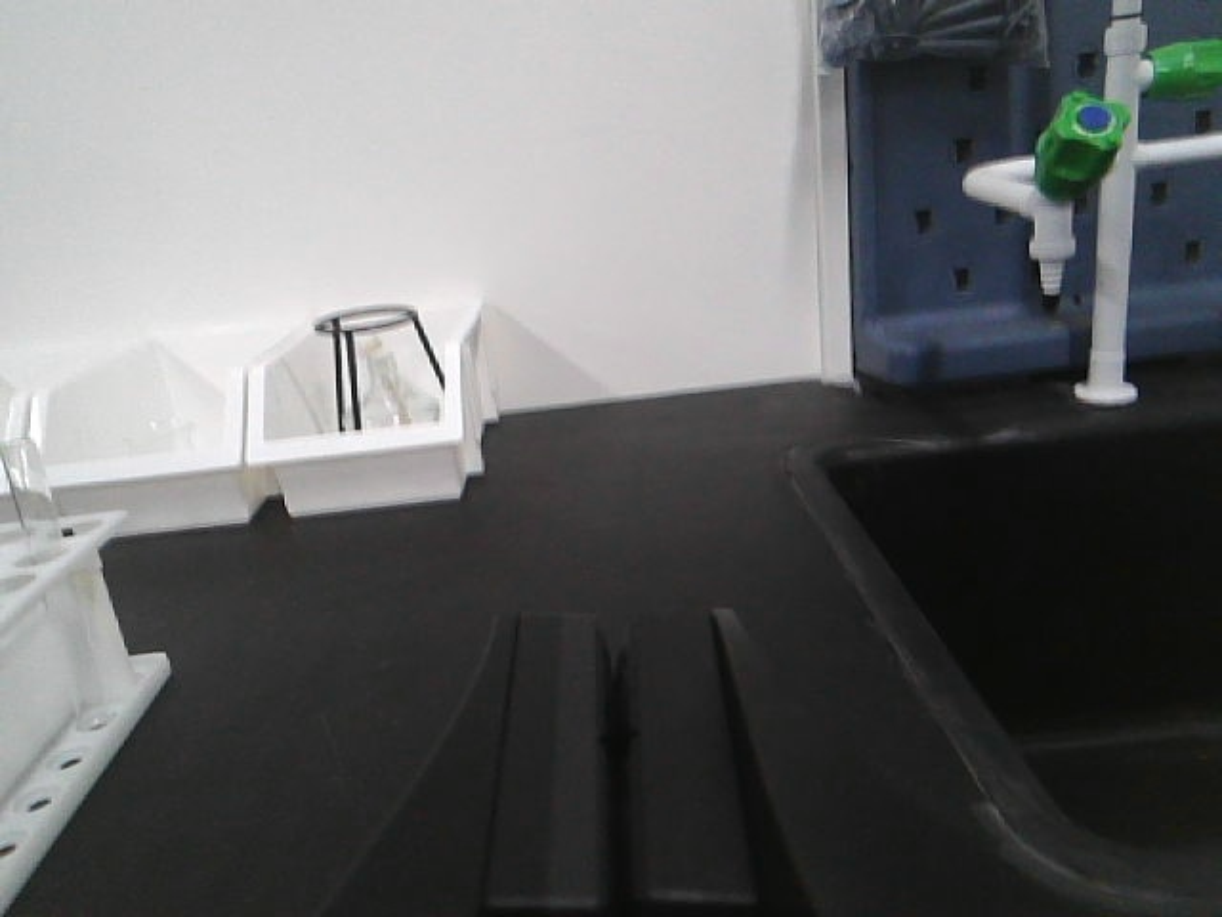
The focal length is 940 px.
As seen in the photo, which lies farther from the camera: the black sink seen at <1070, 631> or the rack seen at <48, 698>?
The black sink lies farther out.
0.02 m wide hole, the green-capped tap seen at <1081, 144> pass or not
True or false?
False
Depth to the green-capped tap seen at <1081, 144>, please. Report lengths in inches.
Maybe 20.2 in.
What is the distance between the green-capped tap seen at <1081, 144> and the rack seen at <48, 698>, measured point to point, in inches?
I get 22.9 in.
